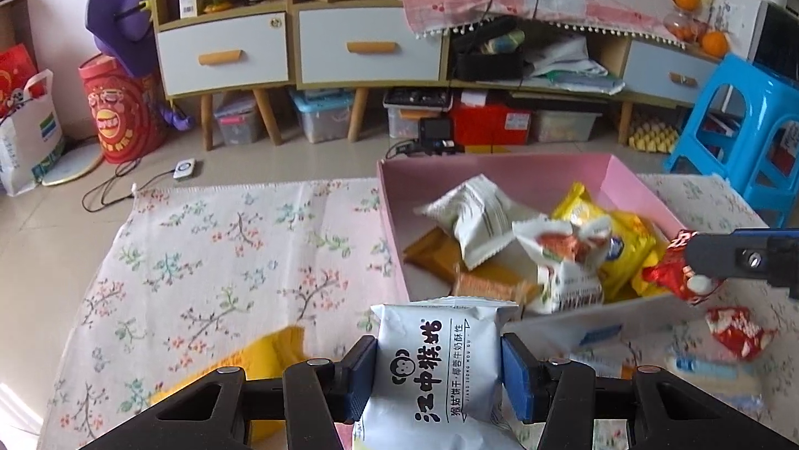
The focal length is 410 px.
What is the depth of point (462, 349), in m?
0.139
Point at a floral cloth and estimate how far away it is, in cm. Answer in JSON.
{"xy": [207, 270], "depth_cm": 30.6}
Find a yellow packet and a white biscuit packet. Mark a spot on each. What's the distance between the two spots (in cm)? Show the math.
Yellow packet: at (632, 243), depth ≈ 29.4 cm
White biscuit packet: at (476, 213), depth ≈ 30.9 cm
Difference in the image plane ≈ 12.3 cm
Depth difference = 30.9 - 29.4 = 1.5 cm
Total distance = √(difference in the image plane² + depth difference²) = √(12.3² + 1.5²) = 12.4 cm
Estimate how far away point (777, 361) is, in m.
0.264
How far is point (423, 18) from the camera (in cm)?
90.3
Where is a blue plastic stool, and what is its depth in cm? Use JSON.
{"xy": [773, 101], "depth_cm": 76.8}
